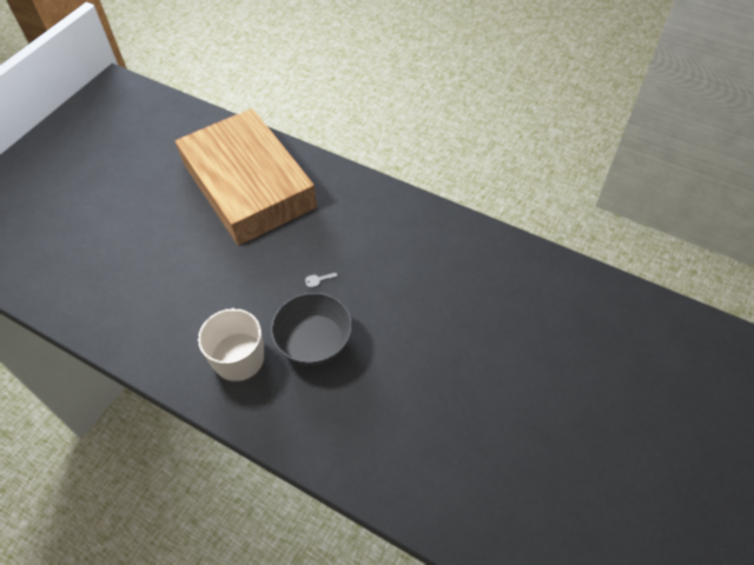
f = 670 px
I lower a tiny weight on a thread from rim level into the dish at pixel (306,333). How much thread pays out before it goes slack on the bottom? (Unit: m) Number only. 0.040
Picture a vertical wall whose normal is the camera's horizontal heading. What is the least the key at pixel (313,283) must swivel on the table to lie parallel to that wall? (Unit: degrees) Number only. 19
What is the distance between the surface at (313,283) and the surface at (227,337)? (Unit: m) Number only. 0.161
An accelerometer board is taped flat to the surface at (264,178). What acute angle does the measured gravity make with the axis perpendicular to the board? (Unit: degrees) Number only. 0
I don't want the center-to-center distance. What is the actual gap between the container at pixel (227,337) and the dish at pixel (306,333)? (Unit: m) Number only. 0.014
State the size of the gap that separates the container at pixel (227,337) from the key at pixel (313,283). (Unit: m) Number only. 0.121
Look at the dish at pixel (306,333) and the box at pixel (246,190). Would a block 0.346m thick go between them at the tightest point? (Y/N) N
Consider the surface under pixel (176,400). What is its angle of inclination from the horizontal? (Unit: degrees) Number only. 0
